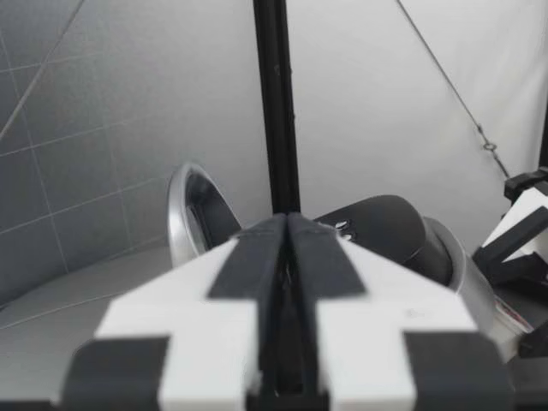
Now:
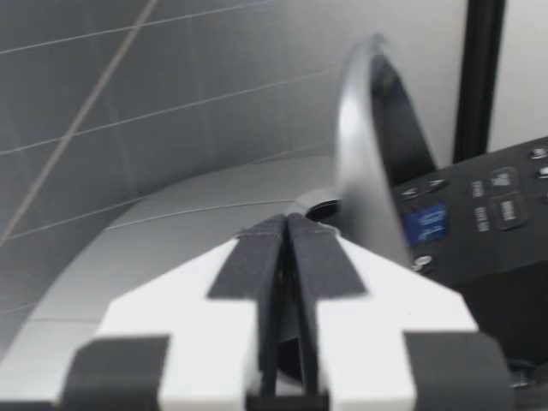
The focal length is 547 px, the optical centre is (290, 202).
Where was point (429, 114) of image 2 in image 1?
[248, 201]
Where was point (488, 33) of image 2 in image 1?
[284, 135]
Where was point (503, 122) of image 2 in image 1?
[308, 201]
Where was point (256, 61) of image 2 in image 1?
[96, 176]
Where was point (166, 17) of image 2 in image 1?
[13, 149]
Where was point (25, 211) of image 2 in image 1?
out of view
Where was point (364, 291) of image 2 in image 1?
on the gripper
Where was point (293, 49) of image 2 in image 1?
[127, 163]
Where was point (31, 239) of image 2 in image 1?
out of view
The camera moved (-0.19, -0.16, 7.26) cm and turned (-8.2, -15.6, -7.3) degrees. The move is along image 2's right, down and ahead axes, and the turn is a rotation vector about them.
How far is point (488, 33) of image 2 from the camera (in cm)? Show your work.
Same point in image 1: (284, 135)
Lens distortion: small
Without the rotation = (284, 135) rotated by (8.2, 15.6, 7.3) degrees = (453, 59)
Shift in x = 453 − 488 = -35 px
Pixels from centre = 453 − 290 = 163 px
Depth = (focal length × move right − pixels from centre × move ahead) ÷ shift = (547 × (-0.19) − 163 × 7.26) ÷ (-35) = (-103.93 − 1183.38) ÷ (-35) = -1287.31 ÷ (-35) = 36.8 cm
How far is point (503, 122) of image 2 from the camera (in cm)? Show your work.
Same point in image 1: (308, 201)
Lens distortion: small
Without the rotation = (308, 201) rotated by (8.2, 15.6, 7.3) degrees = (468, 132)
Shift in x = 468 − 503 = -35 px
Pixels from centre = 468 − 290 = 178 px
Depth = (focal length × move right − pixels from centre × move ahead) ÷ shift = (547 × (-0.19) − 178 × 7.26) ÷ (-35) = (-103.93 − 1292.28) ÷ (-35) = -1396.21 ÷ (-35) = 39.9 cm
